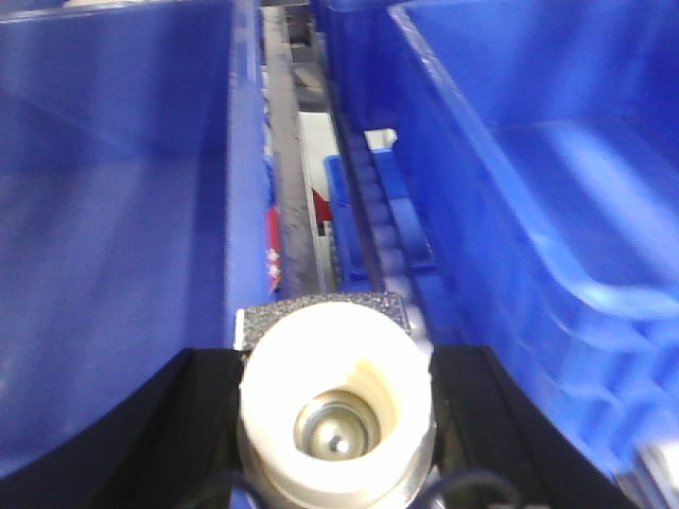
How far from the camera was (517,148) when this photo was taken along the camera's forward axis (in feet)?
1.97

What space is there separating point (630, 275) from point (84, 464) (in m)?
0.49

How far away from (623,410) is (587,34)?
0.43 m

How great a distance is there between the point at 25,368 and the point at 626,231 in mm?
523

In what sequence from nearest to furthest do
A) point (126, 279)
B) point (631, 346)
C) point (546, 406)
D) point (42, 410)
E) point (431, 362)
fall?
point (431, 362) → point (631, 346) → point (546, 406) → point (42, 410) → point (126, 279)

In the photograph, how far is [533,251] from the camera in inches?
9.42

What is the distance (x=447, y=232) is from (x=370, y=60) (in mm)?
234

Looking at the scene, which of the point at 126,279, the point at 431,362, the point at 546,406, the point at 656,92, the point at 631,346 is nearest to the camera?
the point at 431,362

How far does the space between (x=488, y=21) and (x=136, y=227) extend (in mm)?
404

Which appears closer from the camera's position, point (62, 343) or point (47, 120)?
point (62, 343)

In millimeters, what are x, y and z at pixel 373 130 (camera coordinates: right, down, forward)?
(58, -124, 650)

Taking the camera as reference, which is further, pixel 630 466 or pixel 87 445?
pixel 630 466

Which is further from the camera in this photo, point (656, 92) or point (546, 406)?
point (656, 92)

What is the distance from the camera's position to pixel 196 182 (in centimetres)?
54.0

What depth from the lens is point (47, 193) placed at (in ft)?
1.78

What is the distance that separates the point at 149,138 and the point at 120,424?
0.52m

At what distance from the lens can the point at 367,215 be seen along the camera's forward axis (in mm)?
512

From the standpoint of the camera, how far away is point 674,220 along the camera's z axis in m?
0.50

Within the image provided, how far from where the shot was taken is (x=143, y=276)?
453 mm

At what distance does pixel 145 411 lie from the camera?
8.5 cm

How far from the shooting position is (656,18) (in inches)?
22.01

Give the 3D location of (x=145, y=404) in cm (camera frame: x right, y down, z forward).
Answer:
(-3.0, 2.9, 8.8)

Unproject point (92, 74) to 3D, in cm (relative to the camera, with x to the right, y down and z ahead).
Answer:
(-22.6, -15.1, 51.3)
